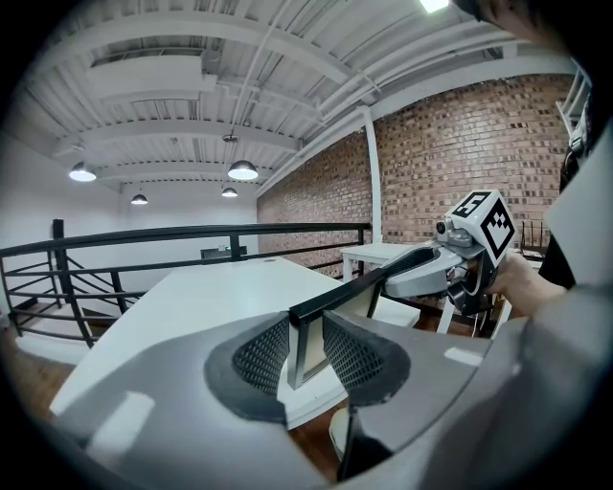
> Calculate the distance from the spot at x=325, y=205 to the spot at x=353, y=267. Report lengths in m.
Looks like 1.25 m.
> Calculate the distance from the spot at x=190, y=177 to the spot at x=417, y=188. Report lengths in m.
Looks like 6.60 m.
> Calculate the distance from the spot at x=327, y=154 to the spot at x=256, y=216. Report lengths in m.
Looks like 4.45 m.
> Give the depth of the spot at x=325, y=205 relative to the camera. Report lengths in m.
Somewhere near 2.63 m.
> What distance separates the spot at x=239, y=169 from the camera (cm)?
211 cm from the camera.
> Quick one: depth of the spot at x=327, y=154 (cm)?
I'd say 245 cm.
